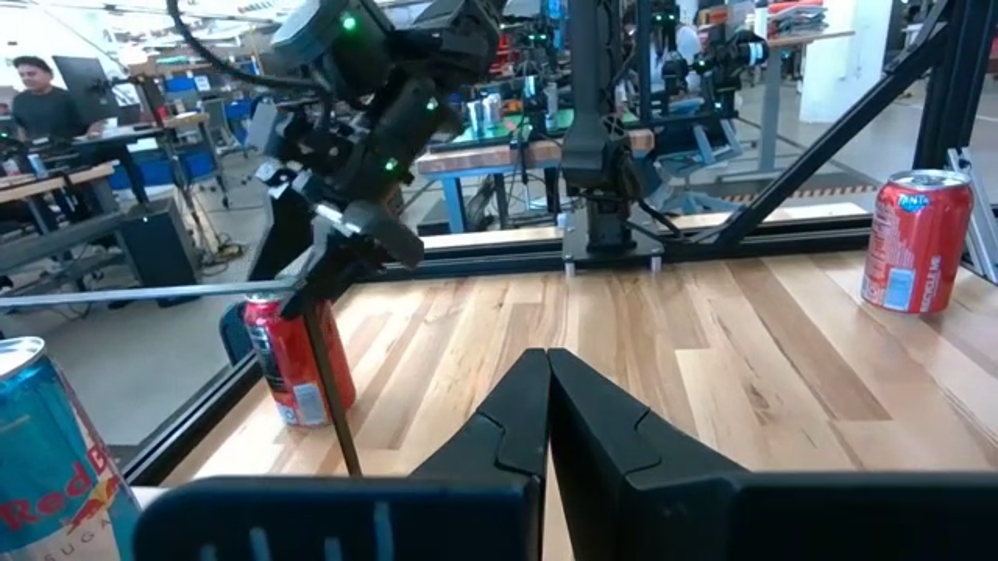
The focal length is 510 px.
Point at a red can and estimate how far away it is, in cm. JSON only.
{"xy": [927, 195], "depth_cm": 41.7}
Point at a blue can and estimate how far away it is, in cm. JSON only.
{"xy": [67, 499], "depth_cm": 20.7}
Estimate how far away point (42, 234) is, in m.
3.079
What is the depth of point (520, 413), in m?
0.074
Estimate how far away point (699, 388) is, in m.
0.410
